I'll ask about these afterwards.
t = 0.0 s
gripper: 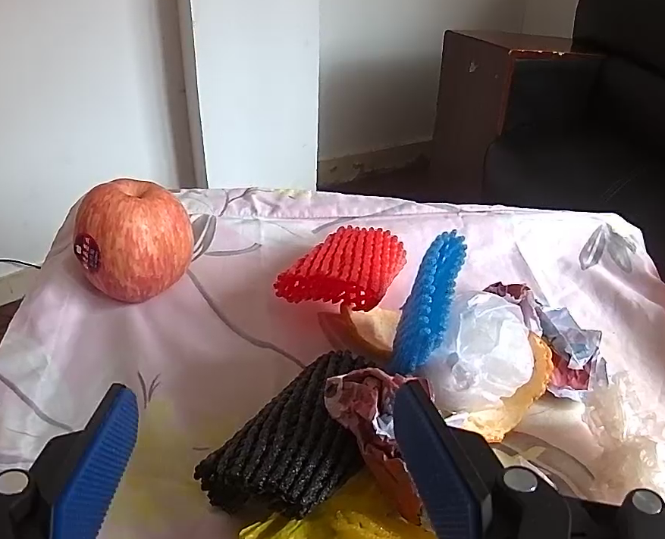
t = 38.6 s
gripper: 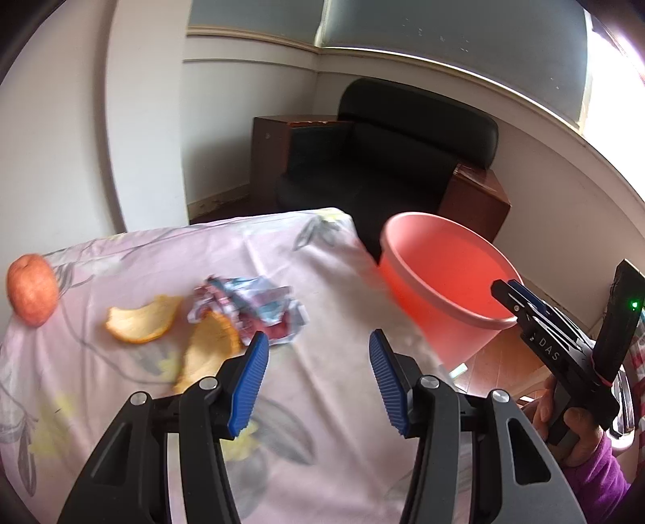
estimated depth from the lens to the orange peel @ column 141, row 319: 18 cm.
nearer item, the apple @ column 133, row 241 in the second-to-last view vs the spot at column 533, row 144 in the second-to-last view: The apple @ column 133, row 241 in the second-to-last view.
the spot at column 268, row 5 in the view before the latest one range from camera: 81 cm.
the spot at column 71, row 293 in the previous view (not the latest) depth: 28 cm.
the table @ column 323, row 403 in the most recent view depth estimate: 17 cm.
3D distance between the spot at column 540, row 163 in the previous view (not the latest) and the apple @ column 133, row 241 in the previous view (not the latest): 82 cm.
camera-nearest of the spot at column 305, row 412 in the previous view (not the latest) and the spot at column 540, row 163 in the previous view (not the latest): The spot at column 305, row 412 in the previous view (not the latest).
